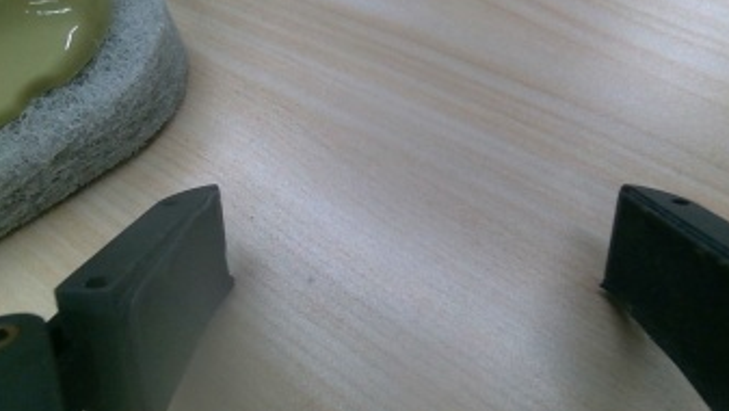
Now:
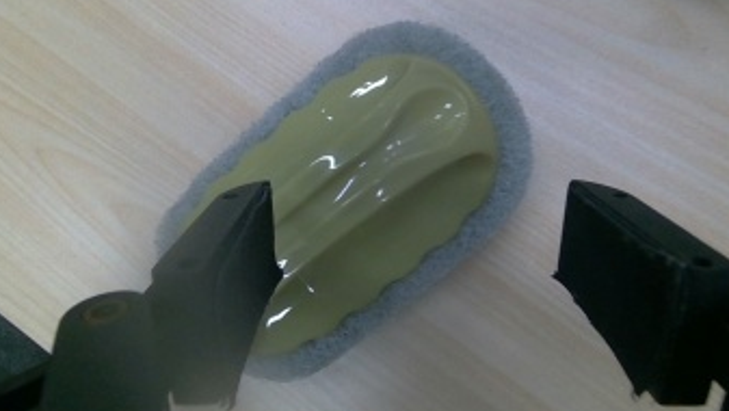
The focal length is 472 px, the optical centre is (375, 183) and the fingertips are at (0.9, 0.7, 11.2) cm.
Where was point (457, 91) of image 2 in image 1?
out of view
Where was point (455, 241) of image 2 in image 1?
[11, 128]
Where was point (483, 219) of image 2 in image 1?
[71, 103]
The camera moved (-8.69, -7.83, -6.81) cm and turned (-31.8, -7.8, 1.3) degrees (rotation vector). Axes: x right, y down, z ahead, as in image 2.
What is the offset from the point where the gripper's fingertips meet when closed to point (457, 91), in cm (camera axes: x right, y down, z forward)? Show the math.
Same point in image 1: out of view, so can't triangulate
Depth ≈ 13.3 cm
Right of the camera = (x - centre x) × depth / focal length = (457 - 375) × 13.3 / 472 = 2.3 cm
Down from the camera = (y - centre y) × depth / focal length = (91 - 183) × 13.3 / 472 = -2.6 cm
Offset = (right, down, depth) - fingertips = (2.3, -2.6, 13.3) - (0.9, 0.7, 11.2) = (1.4, -3.3, 2.1) cm
Between the fingers? no
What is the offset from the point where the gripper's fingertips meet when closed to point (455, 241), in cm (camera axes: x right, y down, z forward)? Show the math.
Same point in image 1: (11, 128)
Lens distortion: small
Corrected for the turn = (11, 128) rotated by (31.8, 7.8, -1.3) degrees = (29, -157)
Parallax in x = 29 - 455 = -426 px
Pixels from centre = 29 - 375 = -346 px
Depth = (focal length × move right - pixels from centre × move ahead) / parallax = (472 × (-8.69) - (-346) × (-6.81)) / (-426) = (-4101.68 - 2356.26) / (-426) = -6457.94 / (-426) = 15.2 cm
Right of the camera = (x - centre x) × depth / focal length = (455 - 375) × 15.2 / 472 = 2.6 cm
Down from the camera = (y - centre y) × depth / focal length = (241 - 183) × 15.2 / 472 = 1.9 cm
Offset = (right, down, depth) - fingertips = (2.6, 1.9, 15.2) - (0.9, 0.7, 11.2) = (1.7, 1.2, 4.0) cm
Between the fingers? no
